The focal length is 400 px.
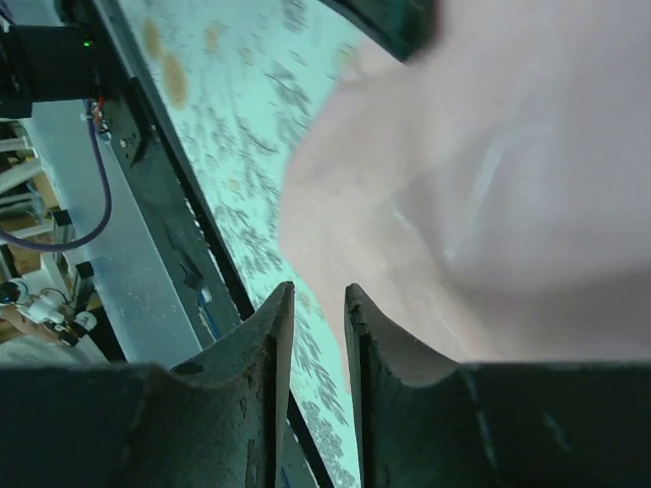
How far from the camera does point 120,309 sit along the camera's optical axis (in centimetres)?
66.8

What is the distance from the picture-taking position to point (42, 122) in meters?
0.680

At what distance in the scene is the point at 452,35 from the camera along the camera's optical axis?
141 mm

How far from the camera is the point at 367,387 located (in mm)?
75

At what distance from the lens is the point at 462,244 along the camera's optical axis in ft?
0.540

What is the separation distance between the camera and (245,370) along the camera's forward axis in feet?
0.237

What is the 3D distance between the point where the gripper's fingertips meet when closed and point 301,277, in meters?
0.109

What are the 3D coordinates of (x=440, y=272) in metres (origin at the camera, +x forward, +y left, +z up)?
(0.177, -0.052, -0.012)

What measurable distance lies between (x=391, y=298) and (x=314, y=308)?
0.225ft

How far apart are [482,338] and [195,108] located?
24.5cm

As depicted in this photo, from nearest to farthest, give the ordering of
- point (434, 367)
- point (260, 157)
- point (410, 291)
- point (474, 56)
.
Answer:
point (434, 367) < point (474, 56) < point (410, 291) < point (260, 157)

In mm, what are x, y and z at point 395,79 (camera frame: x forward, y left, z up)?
(163, -29, 68)

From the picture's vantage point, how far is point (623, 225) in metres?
0.121

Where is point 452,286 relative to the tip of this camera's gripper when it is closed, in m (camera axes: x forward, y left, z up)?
(0.026, -0.059, 0.000)

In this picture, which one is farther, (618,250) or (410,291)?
(410,291)

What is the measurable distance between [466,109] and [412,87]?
25 millimetres

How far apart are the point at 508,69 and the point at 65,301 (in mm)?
1022

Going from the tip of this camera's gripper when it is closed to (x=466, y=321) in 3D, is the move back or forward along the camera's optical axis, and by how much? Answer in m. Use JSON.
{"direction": "forward", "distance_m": 0.026}

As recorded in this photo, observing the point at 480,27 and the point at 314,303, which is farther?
the point at 314,303

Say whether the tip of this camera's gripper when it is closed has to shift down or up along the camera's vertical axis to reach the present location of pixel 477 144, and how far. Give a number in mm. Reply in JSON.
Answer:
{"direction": "up", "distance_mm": 55}

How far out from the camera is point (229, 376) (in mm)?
68

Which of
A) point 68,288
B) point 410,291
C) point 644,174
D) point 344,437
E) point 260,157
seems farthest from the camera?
point 68,288

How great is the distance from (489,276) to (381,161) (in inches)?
2.69

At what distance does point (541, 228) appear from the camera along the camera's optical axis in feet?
0.456

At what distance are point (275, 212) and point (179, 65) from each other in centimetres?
13.6

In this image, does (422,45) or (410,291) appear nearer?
(422,45)

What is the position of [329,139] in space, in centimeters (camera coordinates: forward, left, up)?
(20.2, -0.3, 5.3)
